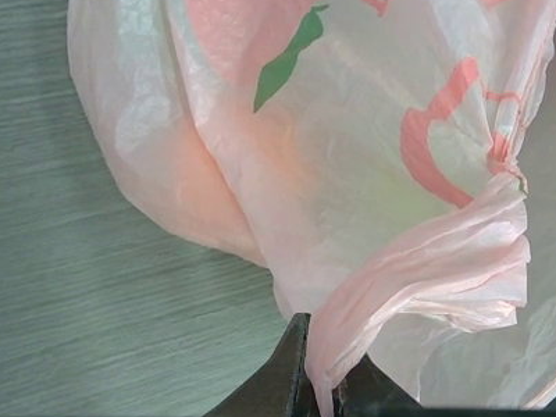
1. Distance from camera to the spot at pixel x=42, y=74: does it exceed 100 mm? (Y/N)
Y
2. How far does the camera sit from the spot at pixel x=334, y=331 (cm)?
11.4 cm
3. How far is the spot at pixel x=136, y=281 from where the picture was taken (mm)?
321 mm
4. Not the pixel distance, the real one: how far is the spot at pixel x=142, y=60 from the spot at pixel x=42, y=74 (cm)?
7.4 cm
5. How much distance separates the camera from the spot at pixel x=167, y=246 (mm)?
324 mm
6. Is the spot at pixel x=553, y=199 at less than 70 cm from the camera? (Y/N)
Y
